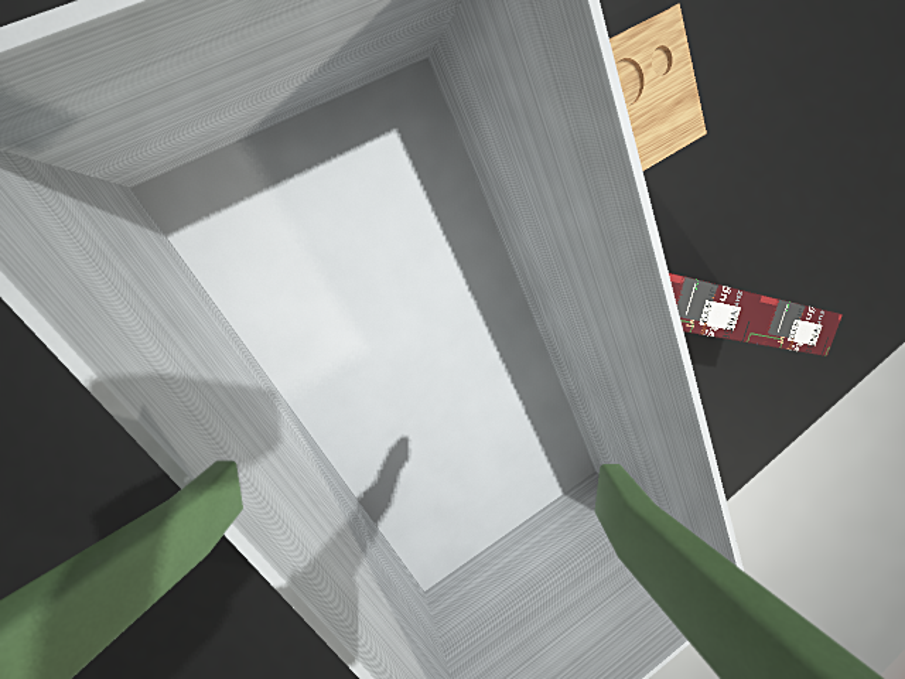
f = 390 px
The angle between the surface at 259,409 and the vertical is 0 degrees.
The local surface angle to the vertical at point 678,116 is 90 degrees.
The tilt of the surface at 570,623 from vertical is 0 degrees.
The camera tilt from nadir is 23 degrees.
